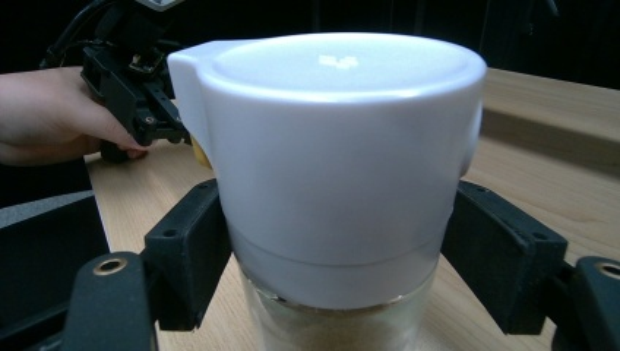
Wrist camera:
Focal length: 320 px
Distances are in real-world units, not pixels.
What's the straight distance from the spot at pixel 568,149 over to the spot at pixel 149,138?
About 38.1 cm
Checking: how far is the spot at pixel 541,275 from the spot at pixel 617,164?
About 31.9 cm
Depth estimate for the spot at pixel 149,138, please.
About 23.2 cm
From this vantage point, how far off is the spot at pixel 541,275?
About 6.4 cm
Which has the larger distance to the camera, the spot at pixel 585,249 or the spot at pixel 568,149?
The spot at pixel 568,149
